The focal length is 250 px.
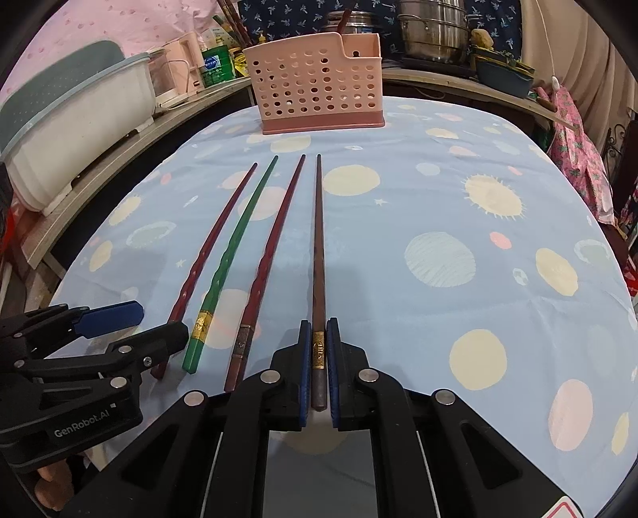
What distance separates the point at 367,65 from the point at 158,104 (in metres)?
0.56

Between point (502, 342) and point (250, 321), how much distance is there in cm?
14.5

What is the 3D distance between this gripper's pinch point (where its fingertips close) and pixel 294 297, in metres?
0.03

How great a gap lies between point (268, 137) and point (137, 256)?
9.58 inches

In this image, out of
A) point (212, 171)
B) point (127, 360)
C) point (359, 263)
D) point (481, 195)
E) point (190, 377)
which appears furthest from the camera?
point (212, 171)

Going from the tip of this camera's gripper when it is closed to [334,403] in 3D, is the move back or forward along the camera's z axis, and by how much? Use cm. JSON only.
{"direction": "back", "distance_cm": 6.2}

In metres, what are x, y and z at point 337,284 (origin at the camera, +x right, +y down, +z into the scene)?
(0.010, 0.010, 0.147)

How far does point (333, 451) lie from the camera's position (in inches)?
3.53

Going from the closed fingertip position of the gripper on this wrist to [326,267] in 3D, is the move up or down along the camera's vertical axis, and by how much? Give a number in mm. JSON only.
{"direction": "up", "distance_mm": 36}

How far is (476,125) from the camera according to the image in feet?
0.99

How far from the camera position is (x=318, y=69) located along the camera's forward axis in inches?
9.62

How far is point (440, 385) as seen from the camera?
0.331ft

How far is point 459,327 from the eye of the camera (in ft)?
0.39

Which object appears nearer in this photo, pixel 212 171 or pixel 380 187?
pixel 380 187

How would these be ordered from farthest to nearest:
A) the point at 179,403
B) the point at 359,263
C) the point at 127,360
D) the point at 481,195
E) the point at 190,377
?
1. the point at 481,195
2. the point at 359,263
3. the point at 190,377
4. the point at 127,360
5. the point at 179,403

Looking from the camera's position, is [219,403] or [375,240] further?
[375,240]

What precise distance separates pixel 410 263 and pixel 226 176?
223mm

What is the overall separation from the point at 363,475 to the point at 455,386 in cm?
6.2

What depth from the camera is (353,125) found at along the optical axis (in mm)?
304

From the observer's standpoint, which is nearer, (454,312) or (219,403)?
(219,403)

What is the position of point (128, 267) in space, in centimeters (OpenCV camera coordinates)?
(-18.7, 0.0, 18.8)

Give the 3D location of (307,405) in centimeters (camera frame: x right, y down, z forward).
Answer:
(-0.4, 4.2, 6.8)

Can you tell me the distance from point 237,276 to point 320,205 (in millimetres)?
86

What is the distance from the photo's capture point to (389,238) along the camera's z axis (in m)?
0.17

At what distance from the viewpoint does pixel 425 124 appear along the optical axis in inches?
11.72

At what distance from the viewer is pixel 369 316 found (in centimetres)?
13.1

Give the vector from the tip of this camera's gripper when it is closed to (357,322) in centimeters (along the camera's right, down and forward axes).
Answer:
(1.9, -0.7, 0.1)
